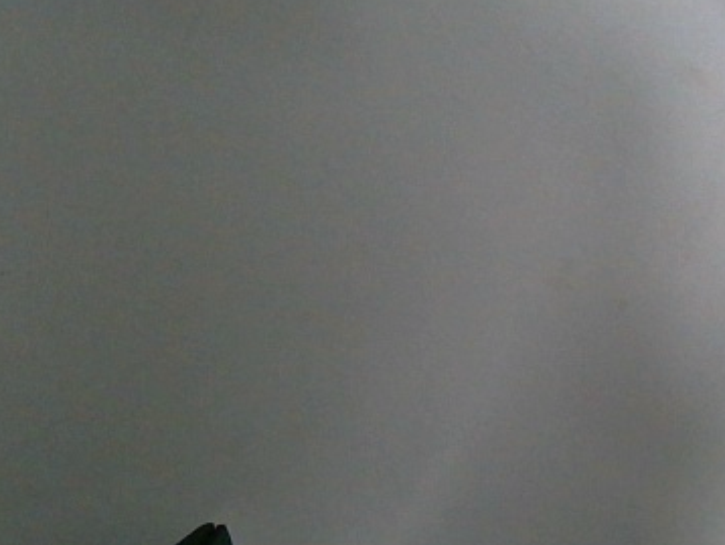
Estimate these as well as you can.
- closer: the surface at (x=383, y=94) or the surface at (x=45, y=29): surface at (x=45, y=29)
- farther of the surface at (x=88, y=225) and the surface at (x=454, y=96): surface at (x=454, y=96)
- the surface at (x=525, y=479) camera depth (cm): 14.3
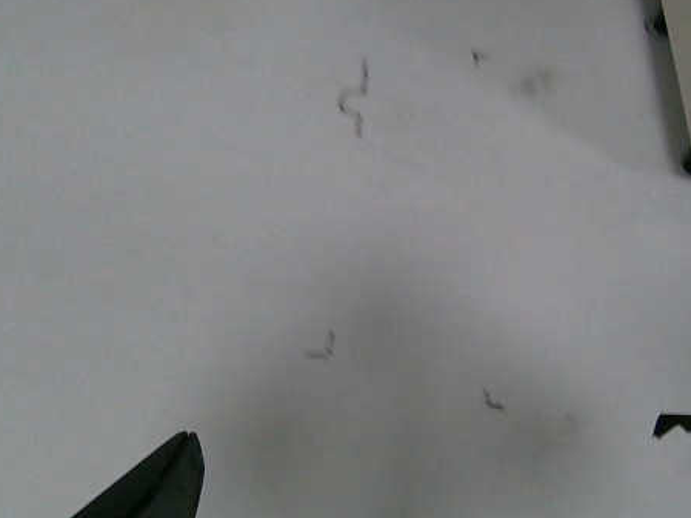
- closer: the surface at (x=3, y=346) or the surface at (x=251, y=69): surface at (x=3, y=346)
- farther of the surface at (x=430, y=509) and the surface at (x=257, y=212): surface at (x=257, y=212)
- the surface at (x=2, y=435) camera depth (cm): 25.2
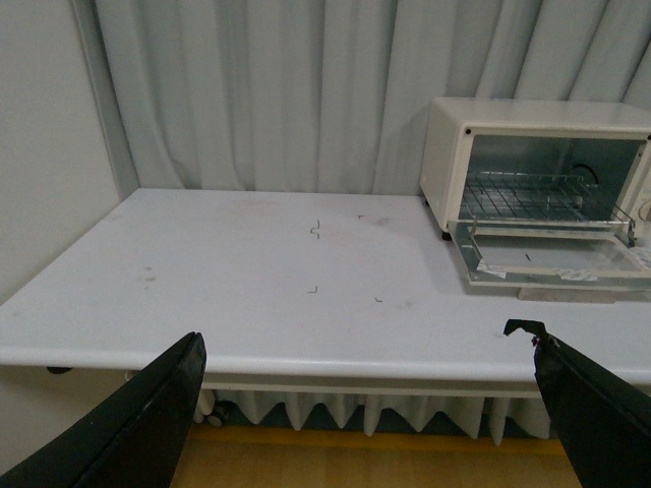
- closer: the surface at (x=289, y=160) or the surface at (x=300, y=22): surface at (x=300, y=22)
- farther of the surface at (x=101, y=347) and the surface at (x=235, y=179): surface at (x=235, y=179)
- the surface at (x=164, y=31) camera depth (cm): 68.5
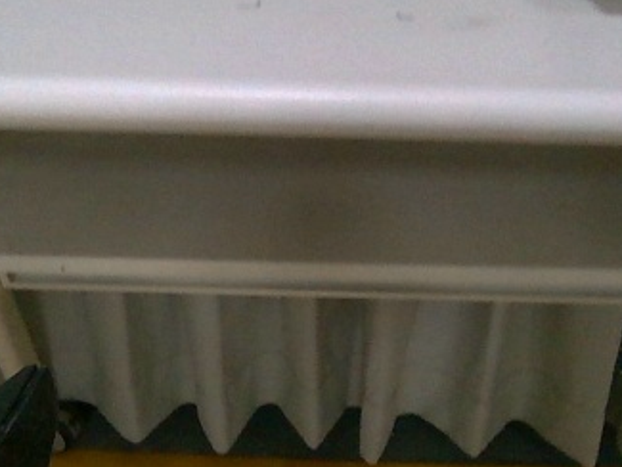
- closer: the surface at (x=444, y=383) or the surface at (x=175, y=100): surface at (x=175, y=100)
- farther of the surface at (x=190, y=441) and the surface at (x=422, y=2): surface at (x=190, y=441)
- the surface at (x=490, y=454) camera depth (cm): 95.2
